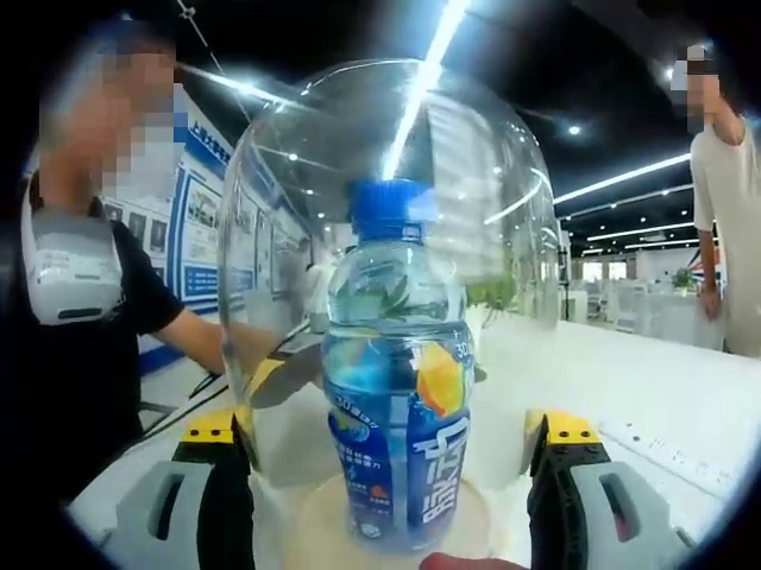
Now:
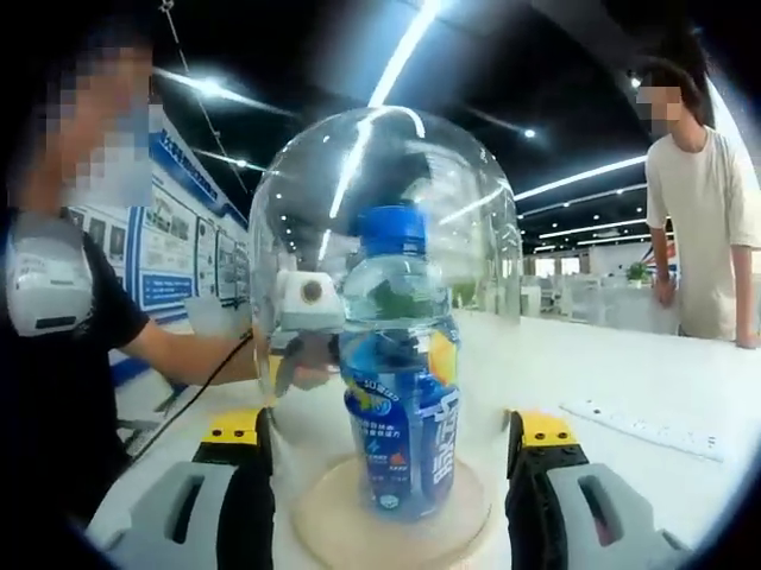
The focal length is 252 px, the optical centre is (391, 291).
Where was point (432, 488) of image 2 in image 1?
[422, 525]
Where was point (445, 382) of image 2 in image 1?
[443, 411]
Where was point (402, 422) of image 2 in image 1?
[382, 453]
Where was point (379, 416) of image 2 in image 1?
[357, 441]
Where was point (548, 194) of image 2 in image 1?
[595, 194]
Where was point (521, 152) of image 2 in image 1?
[566, 150]
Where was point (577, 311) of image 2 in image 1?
[623, 319]
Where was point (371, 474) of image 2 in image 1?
[352, 500]
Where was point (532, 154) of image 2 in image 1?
[577, 153]
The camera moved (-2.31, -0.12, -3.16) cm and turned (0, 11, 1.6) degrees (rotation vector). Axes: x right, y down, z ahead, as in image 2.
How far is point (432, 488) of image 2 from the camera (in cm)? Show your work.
Same point in image 1: (422, 525)
Lens distortion: too large to triangulate
Depth ≈ 12.0 cm
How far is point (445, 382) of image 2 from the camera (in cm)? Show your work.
Same point in image 1: (443, 411)
Lens distortion: too large to triangulate
Depth ≈ 11.9 cm
